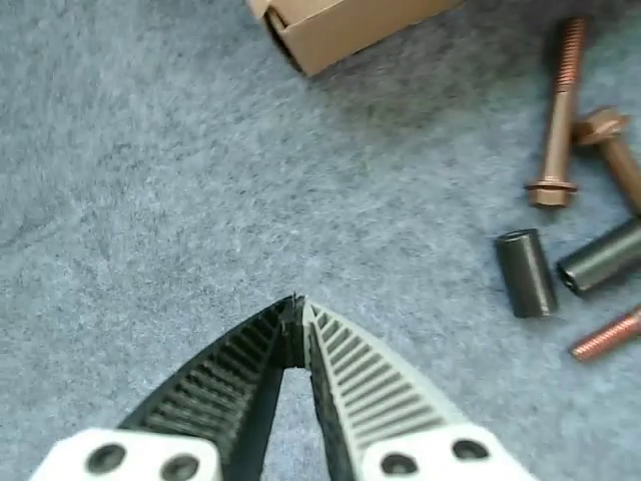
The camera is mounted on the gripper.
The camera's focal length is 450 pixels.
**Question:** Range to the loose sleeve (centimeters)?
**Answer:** 17.9 cm

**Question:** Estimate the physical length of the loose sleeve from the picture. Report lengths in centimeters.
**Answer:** 3.4 cm

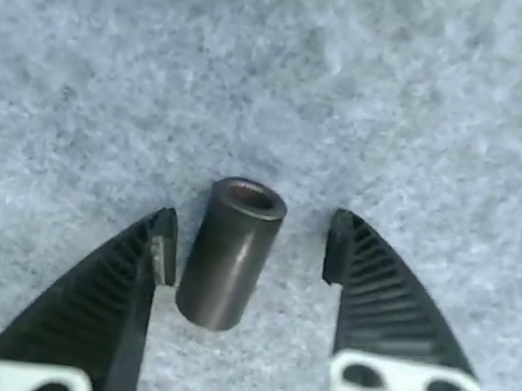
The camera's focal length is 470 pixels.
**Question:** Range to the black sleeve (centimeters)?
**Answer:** 11.2 cm

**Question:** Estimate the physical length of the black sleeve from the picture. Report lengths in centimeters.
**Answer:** 3.9 cm

